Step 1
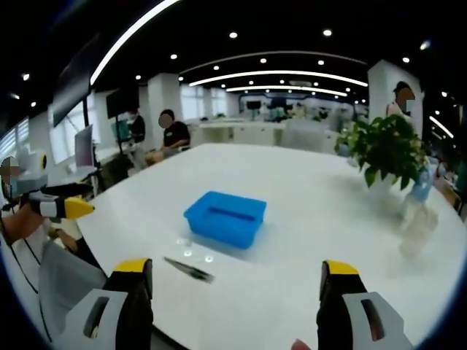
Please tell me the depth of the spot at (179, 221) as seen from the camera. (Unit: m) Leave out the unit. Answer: 0.408
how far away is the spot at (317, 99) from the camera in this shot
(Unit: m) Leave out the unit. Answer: 3.944
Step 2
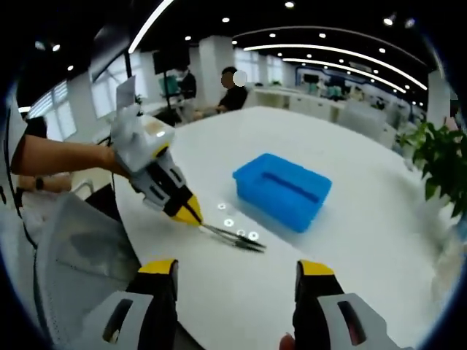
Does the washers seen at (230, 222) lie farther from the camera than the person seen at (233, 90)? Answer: Nope.
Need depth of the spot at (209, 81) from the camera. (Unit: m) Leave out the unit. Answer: 2.981
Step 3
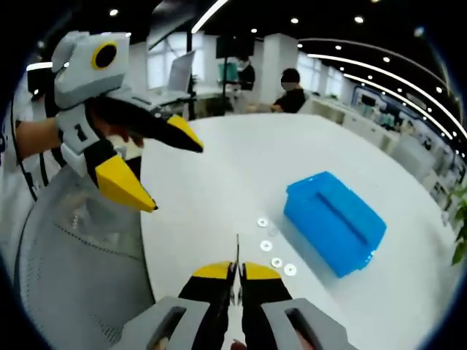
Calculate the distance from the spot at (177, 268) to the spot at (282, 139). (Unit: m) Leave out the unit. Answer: 0.507
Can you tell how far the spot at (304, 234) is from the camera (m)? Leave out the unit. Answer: 0.221
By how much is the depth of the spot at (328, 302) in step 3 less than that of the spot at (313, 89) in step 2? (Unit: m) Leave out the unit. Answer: 3.533
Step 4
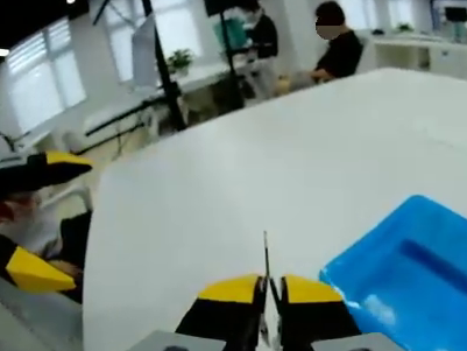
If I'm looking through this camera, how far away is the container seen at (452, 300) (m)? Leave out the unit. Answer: 0.124
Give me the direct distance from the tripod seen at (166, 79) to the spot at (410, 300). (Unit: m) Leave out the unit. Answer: 0.871
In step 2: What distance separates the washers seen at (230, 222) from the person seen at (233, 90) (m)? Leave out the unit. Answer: 1.892
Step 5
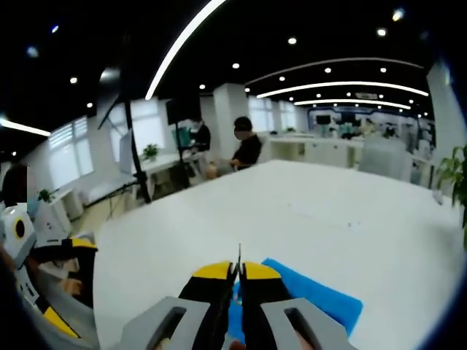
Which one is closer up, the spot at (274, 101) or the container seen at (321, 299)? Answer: container seen at (321, 299)
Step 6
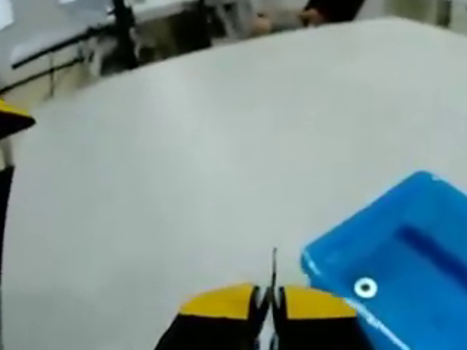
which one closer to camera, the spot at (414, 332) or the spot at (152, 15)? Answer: spot at (414, 332)
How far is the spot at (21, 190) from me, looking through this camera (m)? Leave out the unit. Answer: 0.334
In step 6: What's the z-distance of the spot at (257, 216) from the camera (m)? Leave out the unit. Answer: 0.269
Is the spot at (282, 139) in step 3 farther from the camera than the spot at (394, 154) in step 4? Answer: Yep.
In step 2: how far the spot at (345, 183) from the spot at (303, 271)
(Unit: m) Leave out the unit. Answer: 0.382
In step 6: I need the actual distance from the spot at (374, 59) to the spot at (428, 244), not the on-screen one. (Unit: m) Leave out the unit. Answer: 0.471
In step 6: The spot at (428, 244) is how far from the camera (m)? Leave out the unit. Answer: 0.203
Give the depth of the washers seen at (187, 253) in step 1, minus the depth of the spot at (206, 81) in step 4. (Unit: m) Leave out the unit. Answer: -1.544
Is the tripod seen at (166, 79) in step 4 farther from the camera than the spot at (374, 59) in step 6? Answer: Yep.
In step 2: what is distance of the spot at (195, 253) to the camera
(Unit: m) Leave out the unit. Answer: 0.229
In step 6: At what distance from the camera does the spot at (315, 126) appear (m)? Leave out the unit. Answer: 0.374
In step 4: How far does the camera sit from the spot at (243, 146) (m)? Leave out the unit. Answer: 0.498
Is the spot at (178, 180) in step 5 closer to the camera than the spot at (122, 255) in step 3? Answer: Nope.
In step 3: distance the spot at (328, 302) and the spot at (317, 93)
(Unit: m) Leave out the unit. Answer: 5.321
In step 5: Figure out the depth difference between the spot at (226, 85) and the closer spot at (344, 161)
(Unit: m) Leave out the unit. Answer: 1.042
